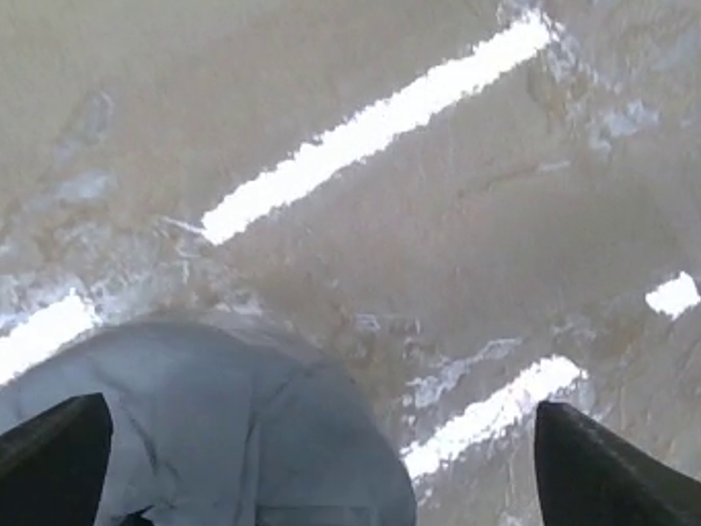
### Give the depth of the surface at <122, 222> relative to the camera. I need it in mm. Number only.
287

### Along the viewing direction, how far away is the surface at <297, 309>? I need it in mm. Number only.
290

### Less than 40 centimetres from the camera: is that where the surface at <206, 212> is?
yes

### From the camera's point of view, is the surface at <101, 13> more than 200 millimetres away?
yes

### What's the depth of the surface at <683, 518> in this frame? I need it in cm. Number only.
8.7

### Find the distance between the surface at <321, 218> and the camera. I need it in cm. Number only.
29.2

